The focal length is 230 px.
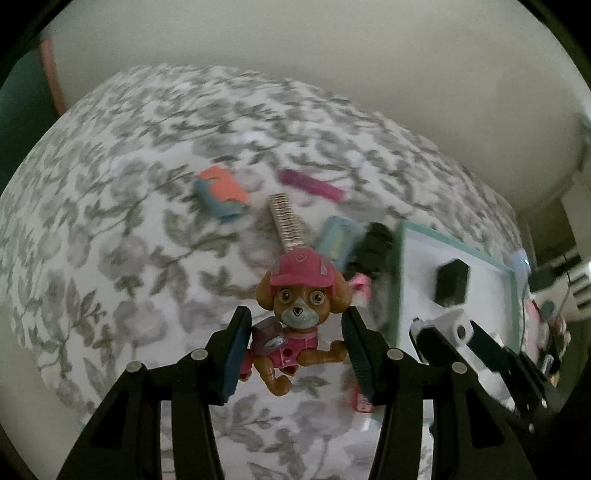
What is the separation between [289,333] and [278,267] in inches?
1.28

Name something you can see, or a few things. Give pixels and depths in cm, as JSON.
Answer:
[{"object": "flower-patterned bedspread", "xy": [111, 222], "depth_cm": 20.8}]

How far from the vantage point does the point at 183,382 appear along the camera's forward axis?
0.060m

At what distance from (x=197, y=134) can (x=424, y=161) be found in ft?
1.311

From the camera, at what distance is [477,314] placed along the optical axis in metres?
0.249

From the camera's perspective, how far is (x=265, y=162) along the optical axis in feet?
0.917

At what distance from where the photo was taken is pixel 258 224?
24.3 cm

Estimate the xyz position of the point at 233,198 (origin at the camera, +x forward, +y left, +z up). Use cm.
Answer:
(23.0, 6.4, 5.8)

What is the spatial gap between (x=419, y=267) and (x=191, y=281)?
26.5 centimetres

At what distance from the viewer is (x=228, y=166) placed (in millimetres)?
268

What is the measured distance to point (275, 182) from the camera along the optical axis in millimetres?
269

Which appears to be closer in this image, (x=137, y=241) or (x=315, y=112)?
(x=137, y=241)

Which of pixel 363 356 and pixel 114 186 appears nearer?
pixel 363 356

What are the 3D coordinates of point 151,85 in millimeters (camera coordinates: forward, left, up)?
(334, 328, 387)

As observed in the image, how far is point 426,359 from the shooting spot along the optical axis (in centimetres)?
10.9

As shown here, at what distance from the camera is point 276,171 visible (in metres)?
0.276

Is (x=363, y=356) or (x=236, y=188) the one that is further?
(x=236, y=188)

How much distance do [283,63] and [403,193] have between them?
0.401 metres
